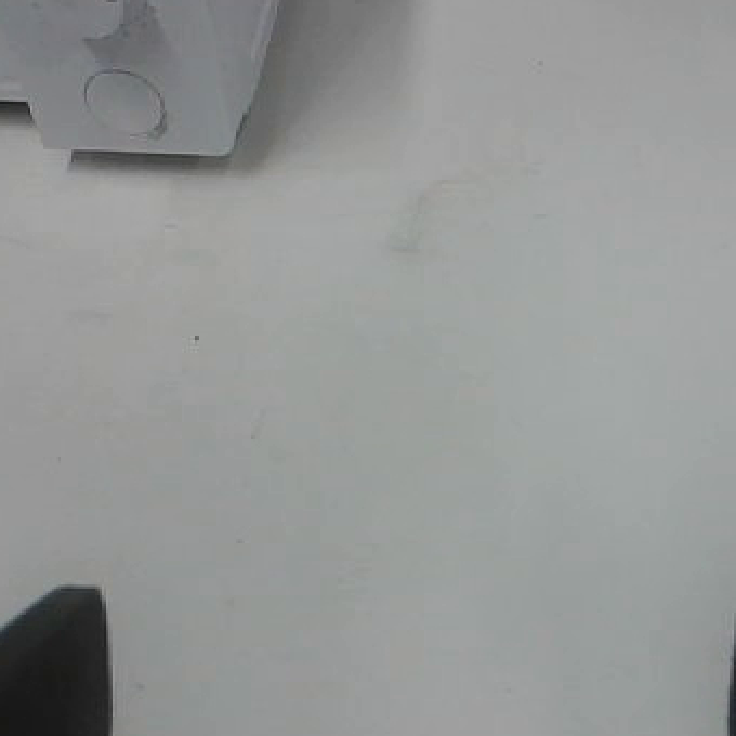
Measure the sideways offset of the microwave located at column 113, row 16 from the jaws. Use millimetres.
left by 119
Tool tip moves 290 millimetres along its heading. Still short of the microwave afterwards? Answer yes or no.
yes
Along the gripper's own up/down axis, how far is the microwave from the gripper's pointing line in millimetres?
up by 52
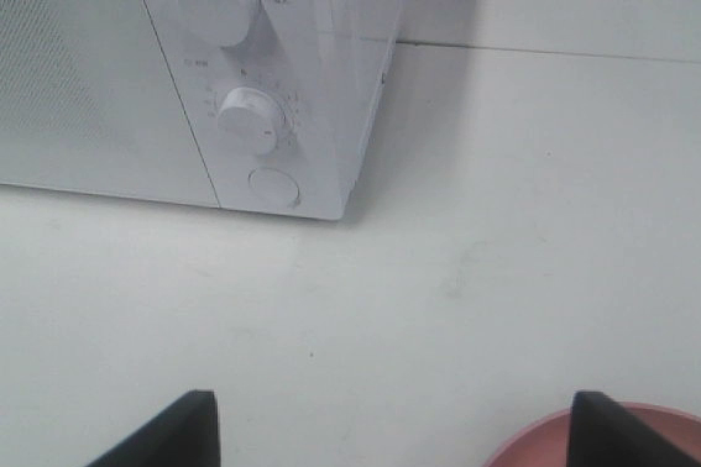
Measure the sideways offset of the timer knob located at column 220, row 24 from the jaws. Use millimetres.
left by 83
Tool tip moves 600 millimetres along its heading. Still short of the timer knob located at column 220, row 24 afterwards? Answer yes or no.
no
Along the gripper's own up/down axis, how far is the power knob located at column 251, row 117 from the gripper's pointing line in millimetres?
up by 28
